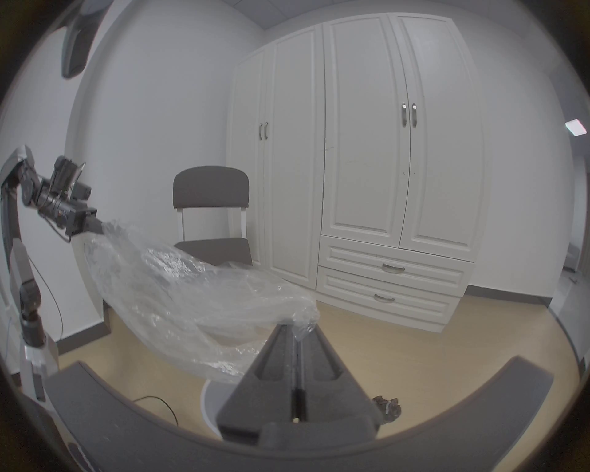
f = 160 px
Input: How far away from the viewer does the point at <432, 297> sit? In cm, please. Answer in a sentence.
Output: The camera is separated from the point at <432, 297> by 60.6 cm.
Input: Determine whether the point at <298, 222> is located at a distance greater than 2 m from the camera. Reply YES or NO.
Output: NO
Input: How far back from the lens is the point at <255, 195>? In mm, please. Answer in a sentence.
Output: The estimated depth of the point at <255, 195> from the camera is 1032 mm.
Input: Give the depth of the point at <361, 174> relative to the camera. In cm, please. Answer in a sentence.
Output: Relative to the camera, the point at <361, 174> sits at a depth of 67.7 cm.
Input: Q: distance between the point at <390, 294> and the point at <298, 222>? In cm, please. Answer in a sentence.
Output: The segment joining the point at <390, 294> and the point at <298, 222> has a length of 63.4 cm.
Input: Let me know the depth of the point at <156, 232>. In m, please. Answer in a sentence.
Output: In camera coordinates, the point at <156, 232> has a depth of 0.923 m.
